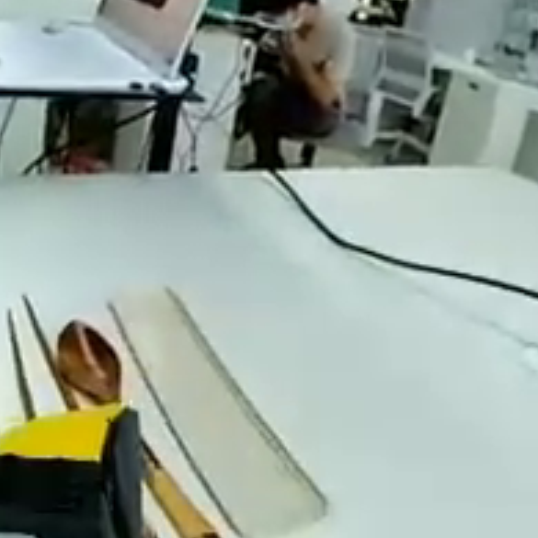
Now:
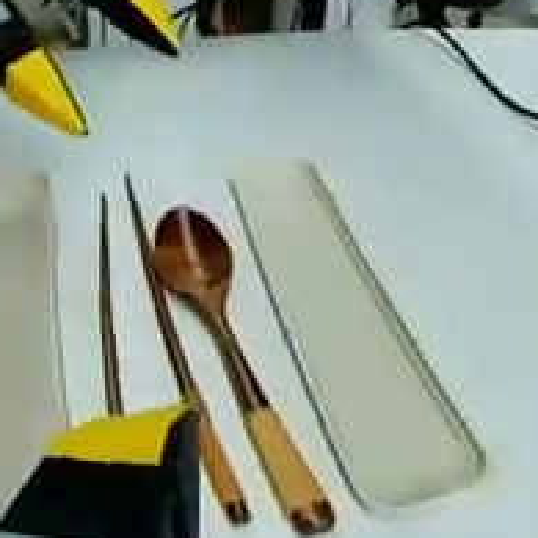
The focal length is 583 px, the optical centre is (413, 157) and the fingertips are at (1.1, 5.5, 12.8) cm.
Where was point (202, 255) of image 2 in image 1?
[98, 360]
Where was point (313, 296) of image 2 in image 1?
[186, 392]
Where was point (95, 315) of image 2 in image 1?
[18, 405]
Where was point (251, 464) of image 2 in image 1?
[154, 508]
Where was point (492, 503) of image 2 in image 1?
[337, 536]
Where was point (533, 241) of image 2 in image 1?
[355, 349]
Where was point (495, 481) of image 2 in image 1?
[337, 520]
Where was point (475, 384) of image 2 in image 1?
[315, 449]
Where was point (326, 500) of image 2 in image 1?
[215, 532]
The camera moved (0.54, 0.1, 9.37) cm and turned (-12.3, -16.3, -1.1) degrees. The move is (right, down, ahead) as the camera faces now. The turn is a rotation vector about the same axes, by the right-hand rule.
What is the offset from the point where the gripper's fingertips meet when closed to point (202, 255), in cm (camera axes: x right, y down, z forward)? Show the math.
In image 1: (98, 360)
Lens distortion: too large to triangulate
Depth ~ 27.0 cm
Right of the camera ~ -10.3 cm
Down from the camera ~ 4.8 cm
Offset = (right, down, depth) - fingertips = (-10.3, 4.8, 27.0) - (1.1, 5.5, 12.8) = (-11.4, -0.7, 14.2) cm
Between the fingers? no
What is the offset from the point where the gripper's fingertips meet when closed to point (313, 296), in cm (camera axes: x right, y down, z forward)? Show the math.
In image 1: (186, 392)
Lens distortion: too large to triangulate
Depth ~ 27.8 cm
Right of the camera ~ -4.9 cm
Down from the camera ~ 6.9 cm
Offset = (right, down, depth) - fingertips = (-4.9, 6.9, 27.8) - (1.1, 5.5, 12.8) = (-6.0, 1.4, 15.0) cm
Between the fingers? no
